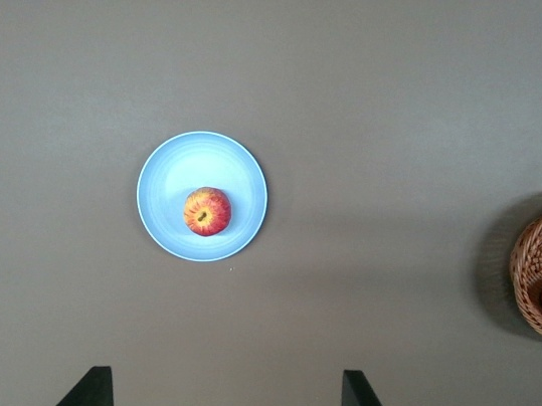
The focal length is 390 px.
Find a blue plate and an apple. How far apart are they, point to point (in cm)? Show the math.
Blue plate: pixel (190, 161), depth ~ 60.3 cm
Apple: pixel (207, 206), depth ~ 56.0 cm
Gap across the image ~ 8.1 cm
Depth gap = 60.3 - 56.0 = 4.3 cm
Distance = sqrt(gap across the image**2 + depth gap**2) = sqrt(8.1**2 + 4.3**2) = 9.2 cm
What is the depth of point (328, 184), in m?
0.618
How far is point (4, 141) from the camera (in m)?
0.604
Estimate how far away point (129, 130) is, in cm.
60.2
